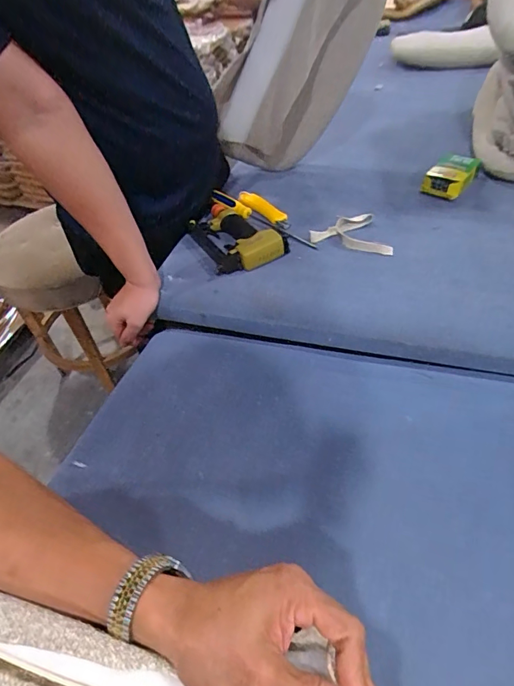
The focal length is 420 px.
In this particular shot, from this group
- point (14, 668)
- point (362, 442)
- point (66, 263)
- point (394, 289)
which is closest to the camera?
point (14, 668)

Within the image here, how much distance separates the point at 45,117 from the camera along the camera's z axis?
0.56m

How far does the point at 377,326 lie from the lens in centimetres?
64.3

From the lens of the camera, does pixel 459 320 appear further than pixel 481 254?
No

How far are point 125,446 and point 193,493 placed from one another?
12.9cm

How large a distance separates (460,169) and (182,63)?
22.42 inches

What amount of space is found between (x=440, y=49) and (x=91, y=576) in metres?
1.65

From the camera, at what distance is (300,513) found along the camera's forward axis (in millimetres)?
498

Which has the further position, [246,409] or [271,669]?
[246,409]

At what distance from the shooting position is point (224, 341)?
0.72m

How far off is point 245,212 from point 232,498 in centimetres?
59.2

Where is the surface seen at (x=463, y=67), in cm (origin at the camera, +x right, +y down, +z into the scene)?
(66.0, -88.2, 135.4)

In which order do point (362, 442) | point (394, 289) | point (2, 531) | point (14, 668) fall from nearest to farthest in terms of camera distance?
point (14, 668), point (2, 531), point (362, 442), point (394, 289)

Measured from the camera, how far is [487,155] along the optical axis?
2.894 feet

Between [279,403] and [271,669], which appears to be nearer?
[271,669]

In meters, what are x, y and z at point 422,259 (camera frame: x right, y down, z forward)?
(0.285, -0.144, 0.728)

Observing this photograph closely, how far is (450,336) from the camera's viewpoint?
0.61m

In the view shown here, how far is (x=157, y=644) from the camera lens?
9.59 inches

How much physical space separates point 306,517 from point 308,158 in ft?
2.84

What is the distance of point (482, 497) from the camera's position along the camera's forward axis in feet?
1.62

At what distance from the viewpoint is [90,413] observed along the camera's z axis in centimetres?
158.6

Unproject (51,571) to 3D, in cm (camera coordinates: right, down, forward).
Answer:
(-13.3, 14.7, 27.3)

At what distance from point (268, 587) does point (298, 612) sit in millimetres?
21
